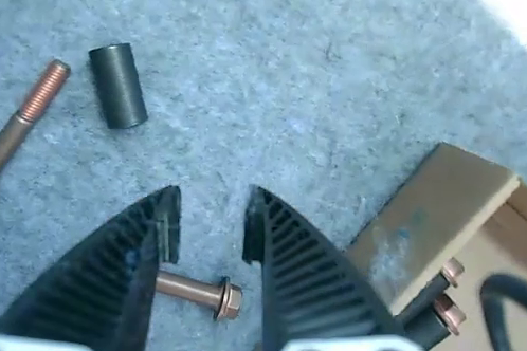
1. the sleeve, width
approximately 19 mm
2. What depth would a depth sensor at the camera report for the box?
approximately 206 mm
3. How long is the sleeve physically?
approximately 35 mm
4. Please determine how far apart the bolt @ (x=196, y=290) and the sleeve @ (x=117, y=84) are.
approximately 102 mm
